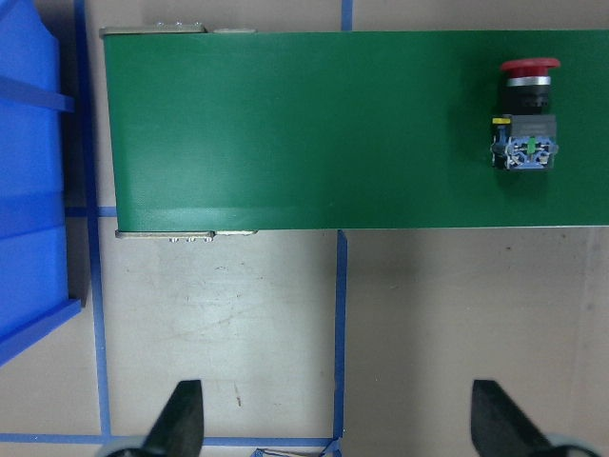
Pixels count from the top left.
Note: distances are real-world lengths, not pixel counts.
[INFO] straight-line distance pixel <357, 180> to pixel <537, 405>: 31.2 cm.
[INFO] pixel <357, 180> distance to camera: 35.0 cm.
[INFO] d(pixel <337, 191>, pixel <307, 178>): 2.6 cm.
